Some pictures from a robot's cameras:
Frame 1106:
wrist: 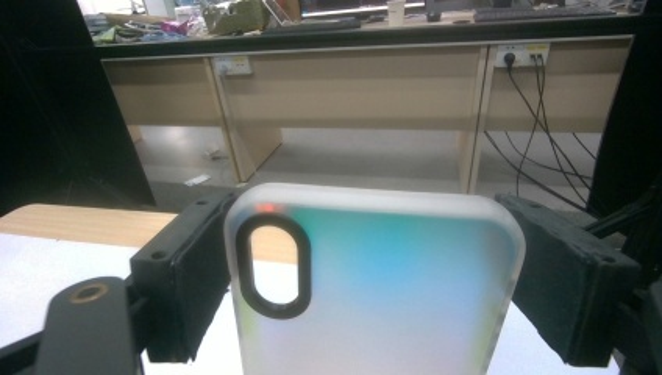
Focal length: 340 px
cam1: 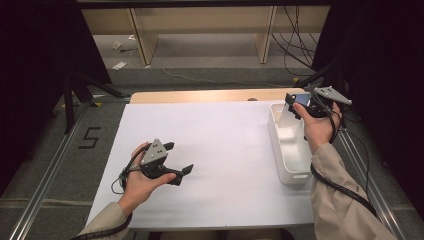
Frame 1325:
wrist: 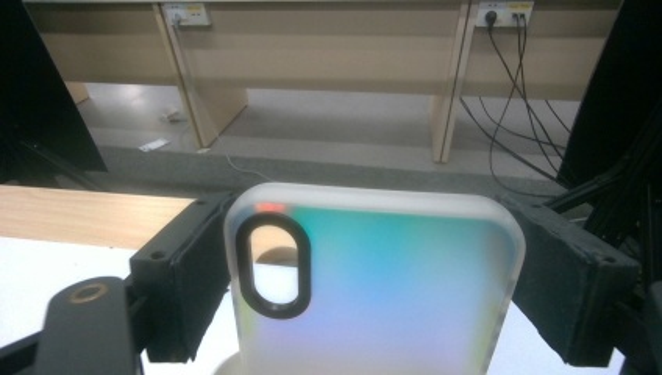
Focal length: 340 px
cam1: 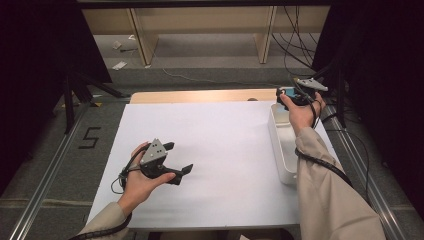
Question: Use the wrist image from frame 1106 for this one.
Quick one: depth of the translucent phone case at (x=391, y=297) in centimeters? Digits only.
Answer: 7.6

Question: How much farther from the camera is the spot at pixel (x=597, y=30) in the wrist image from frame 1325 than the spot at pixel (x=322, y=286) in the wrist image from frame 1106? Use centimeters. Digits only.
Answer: 106.3

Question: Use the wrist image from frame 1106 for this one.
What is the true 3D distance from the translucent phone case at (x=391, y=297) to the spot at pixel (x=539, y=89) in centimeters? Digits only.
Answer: 147.7

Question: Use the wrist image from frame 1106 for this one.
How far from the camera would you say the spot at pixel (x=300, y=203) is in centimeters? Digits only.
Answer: 6.9

